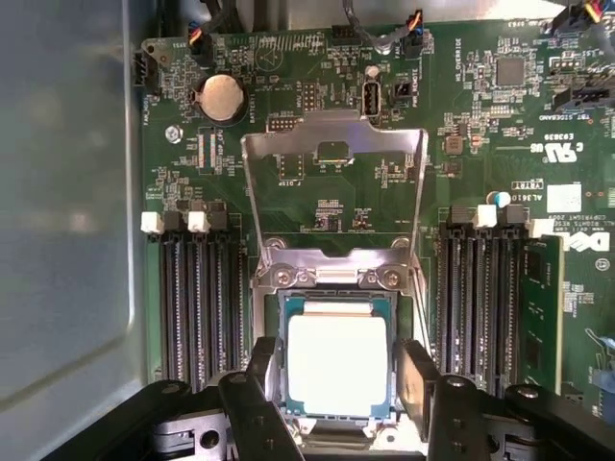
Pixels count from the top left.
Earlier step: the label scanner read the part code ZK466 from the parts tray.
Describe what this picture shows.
A black gripper reaches in from the bottom of the view around a square processor on a green computer motherboard with memory slots on both sides.
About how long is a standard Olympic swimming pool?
50 metres
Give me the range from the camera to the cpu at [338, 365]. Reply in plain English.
Roughly 0.161 m from the viewpoint.
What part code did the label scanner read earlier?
The label scanner read the part code ZK466.
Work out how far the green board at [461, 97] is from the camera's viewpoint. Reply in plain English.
Close to 0.159 m.
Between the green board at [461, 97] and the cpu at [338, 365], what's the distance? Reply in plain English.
Around 0.124 m, point to point.
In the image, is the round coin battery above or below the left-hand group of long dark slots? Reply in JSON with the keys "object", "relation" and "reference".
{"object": "coin battery", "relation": "above", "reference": "left-hand group of long dark slots"}
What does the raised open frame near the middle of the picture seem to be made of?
It seems to be made of shiny, silvery metal.
